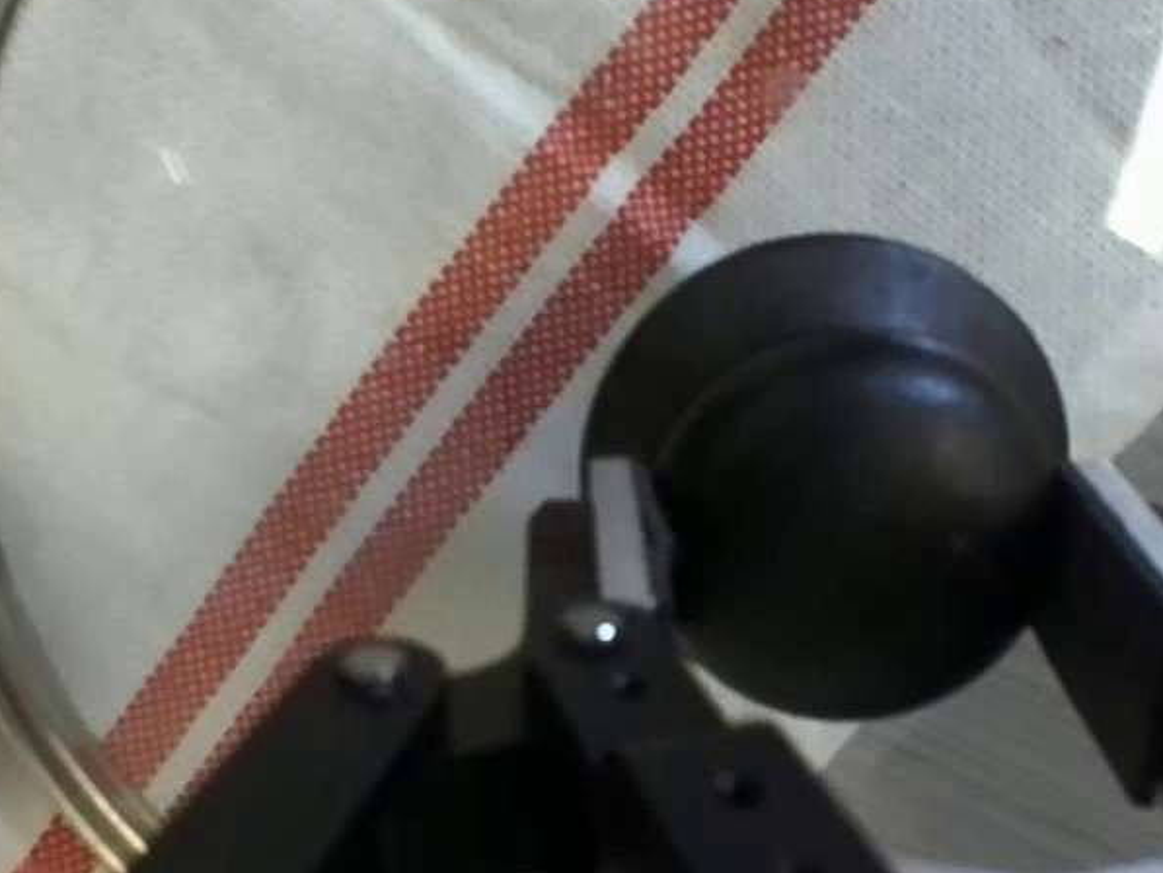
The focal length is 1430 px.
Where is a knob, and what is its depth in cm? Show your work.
Position in the image: (862, 550)
Endpoints: (733, 253), (965, 684)
Span in pixels = sqrt((965 - 733)^2 + (684 - 253)^2) = 489 px
True span: about 5.8 cm
Depth = focal length * true span / span in pixels = 1430 * 5.8 / 489 = 17.0 cm
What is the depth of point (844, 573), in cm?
15.9
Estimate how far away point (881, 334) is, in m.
0.163
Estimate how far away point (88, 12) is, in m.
0.198
